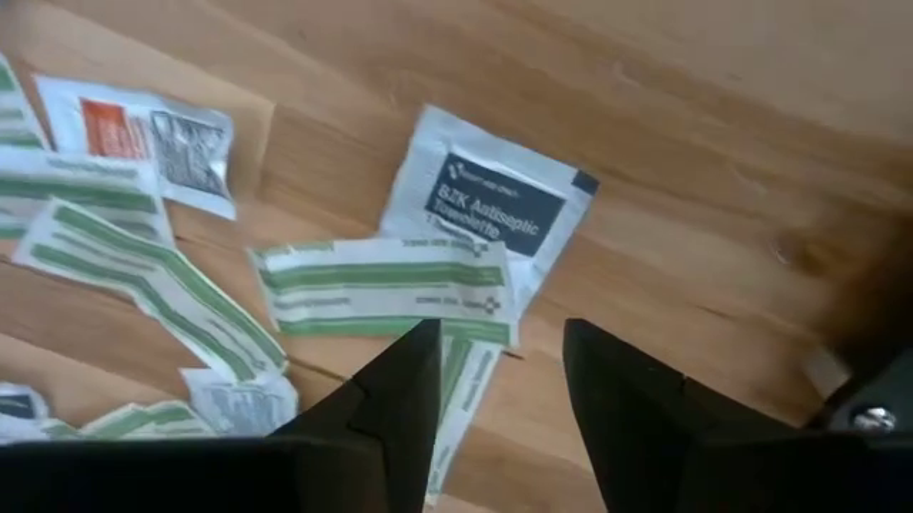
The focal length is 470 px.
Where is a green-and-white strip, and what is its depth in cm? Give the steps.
Location: (74, 247)
Edges: (33, 221), (285, 360)
Span in pixels = sqrt((285 - 33)**2 + (360 - 221)**2) = 288 px
Real span ~ 9.4 cm
Distance from the camera = focal length * real span / span in pixels = 470 * 9.4 / 288 = 15.3 cm
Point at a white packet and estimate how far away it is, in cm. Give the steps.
Location: (111, 121)
Edges: (46, 106), (227, 166)
Span in pixels = sqrt((227 - 46)**2 + (166 - 106)**2) = 191 px
Real span ~ 5.4 cm
Distance from the camera = focal length * real span / span in pixels = 470 * 5.4 / 191 = 13.3 cm
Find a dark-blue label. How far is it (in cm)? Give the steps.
Location: (490, 204)
Edges: (437, 181), (548, 229)
Span in pixels = sqrt((548 - 437)**2 + (229 - 181)**2) = 121 px
Real span ~ 3.4 cm
Distance from the camera = focal length * real span / span in pixels = 470 * 3.4 / 121 = 13.2 cm
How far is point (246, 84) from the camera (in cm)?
12.5
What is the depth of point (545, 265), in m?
0.138
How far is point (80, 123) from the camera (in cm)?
13.5
